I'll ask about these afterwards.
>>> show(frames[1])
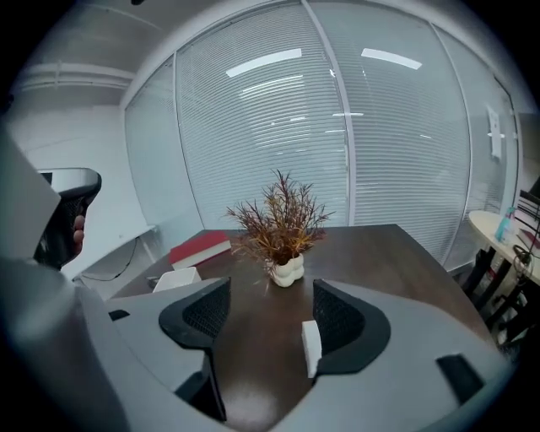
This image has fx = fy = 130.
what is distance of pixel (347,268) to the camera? It's about 33.5 centimetres away.
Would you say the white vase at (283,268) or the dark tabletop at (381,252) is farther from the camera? It would be the dark tabletop.
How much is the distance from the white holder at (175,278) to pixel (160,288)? Roughly 6.1 centimetres.
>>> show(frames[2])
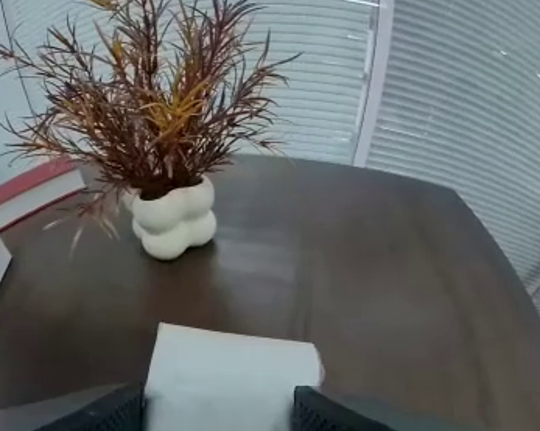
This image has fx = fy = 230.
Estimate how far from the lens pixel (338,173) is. 49.3 centimetres.
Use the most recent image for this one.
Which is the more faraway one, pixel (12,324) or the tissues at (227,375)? Pixel (12,324) is further away.
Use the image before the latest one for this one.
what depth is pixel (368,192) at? Roughly 59.4 centimetres.
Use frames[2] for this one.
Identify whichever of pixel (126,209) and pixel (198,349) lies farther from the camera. The more distant is pixel (126,209).
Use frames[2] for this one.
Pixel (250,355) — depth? Looks like 9.0 centimetres.
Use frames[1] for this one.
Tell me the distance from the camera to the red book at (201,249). Roughly 48.1 centimetres.
